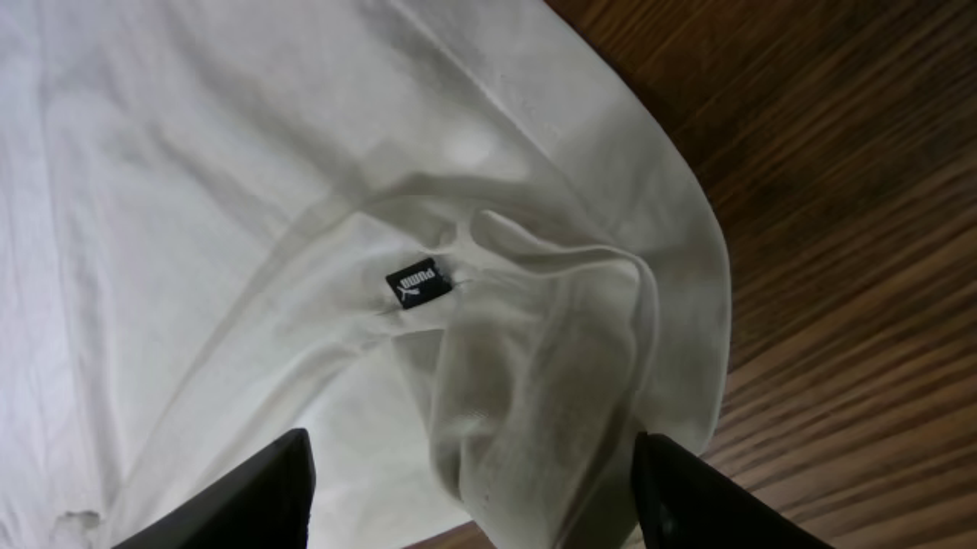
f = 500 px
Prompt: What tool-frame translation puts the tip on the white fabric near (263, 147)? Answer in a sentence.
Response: It needs 8 centimeters left, 4 centimeters up and 10 centimeters forward.

